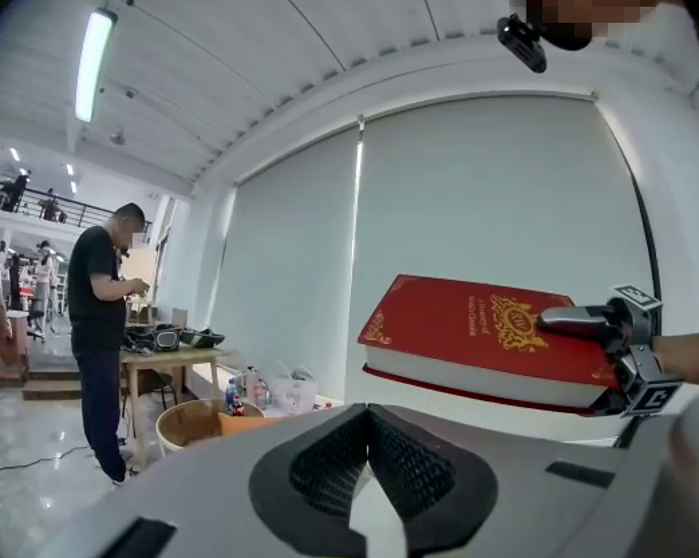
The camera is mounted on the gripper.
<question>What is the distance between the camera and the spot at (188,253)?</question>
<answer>230.2 cm</answer>
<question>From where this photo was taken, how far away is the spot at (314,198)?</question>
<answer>151.3 cm</answer>
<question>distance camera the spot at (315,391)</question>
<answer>121.4 cm</answer>
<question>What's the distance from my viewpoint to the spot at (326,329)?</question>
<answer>123.8 cm</answer>
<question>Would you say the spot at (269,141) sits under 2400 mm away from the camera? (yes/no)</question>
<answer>Yes</answer>
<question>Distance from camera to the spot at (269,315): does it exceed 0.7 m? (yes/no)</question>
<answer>Yes</answer>
